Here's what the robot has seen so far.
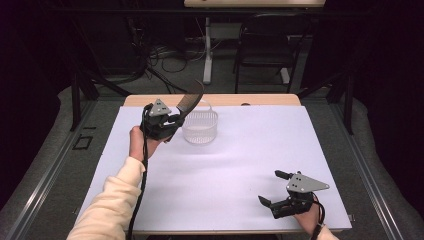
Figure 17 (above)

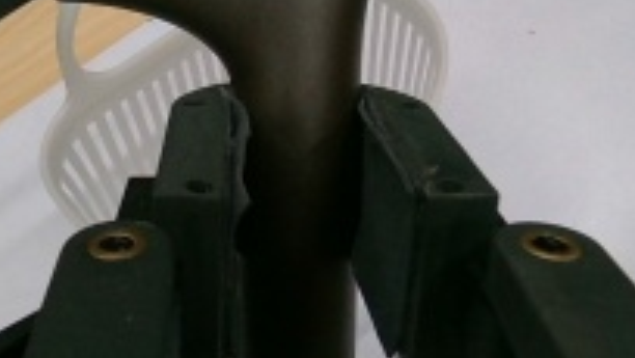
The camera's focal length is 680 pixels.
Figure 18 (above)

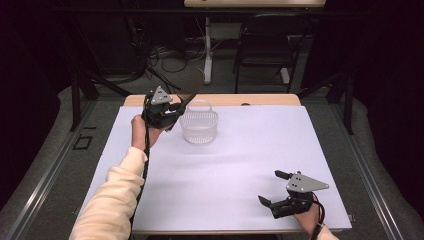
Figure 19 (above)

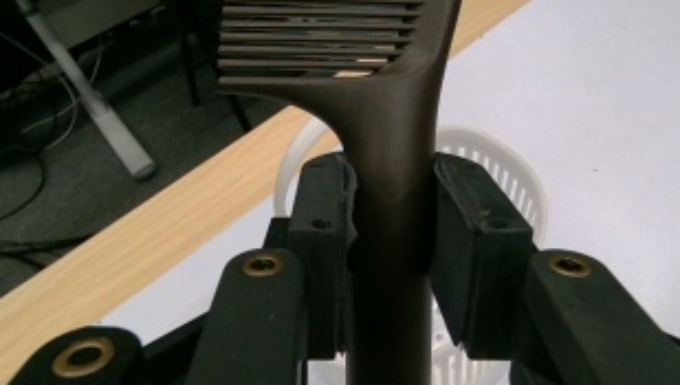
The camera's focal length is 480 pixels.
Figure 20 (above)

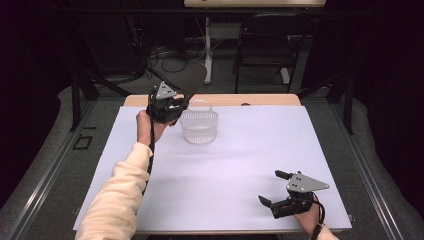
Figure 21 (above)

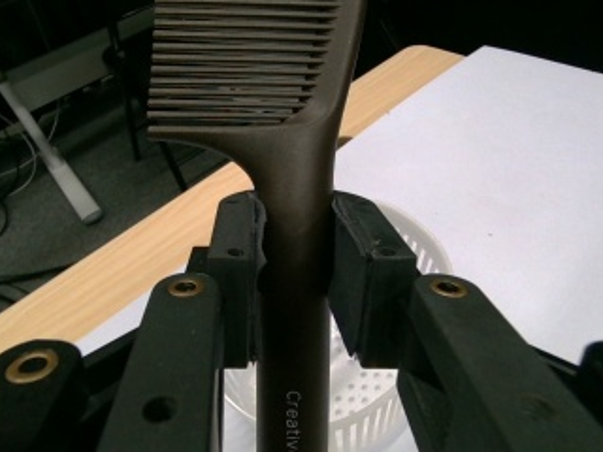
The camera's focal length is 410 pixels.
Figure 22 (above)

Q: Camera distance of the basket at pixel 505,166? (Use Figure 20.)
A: approximately 0.236 metres
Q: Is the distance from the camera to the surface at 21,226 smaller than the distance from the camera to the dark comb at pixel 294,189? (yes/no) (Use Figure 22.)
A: no
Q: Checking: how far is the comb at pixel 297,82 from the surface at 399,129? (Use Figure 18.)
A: approximately 0.015 metres
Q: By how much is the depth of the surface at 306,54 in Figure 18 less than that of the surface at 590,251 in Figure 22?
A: 0.238 metres
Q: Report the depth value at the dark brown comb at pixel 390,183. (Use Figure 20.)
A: approximately 0.090 metres
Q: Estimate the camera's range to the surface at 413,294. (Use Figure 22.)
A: approximately 0.075 metres
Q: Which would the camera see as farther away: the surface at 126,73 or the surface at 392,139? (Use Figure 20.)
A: the surface at 126,73
